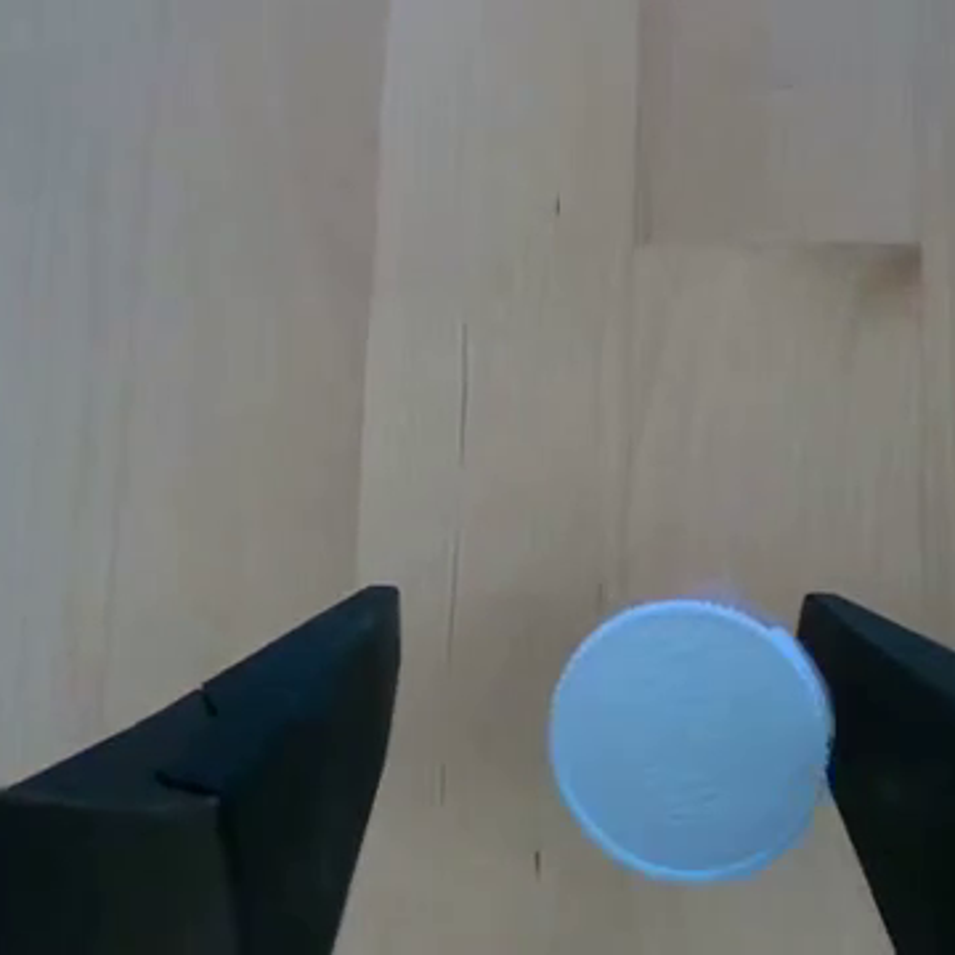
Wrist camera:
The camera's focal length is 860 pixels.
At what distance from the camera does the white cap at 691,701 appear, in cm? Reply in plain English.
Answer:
The distance between the lens and the white cap at 691,701 is 8.2 cm.
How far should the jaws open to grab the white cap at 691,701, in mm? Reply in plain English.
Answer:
For the white cap at 691,701, the width is 26 mm.
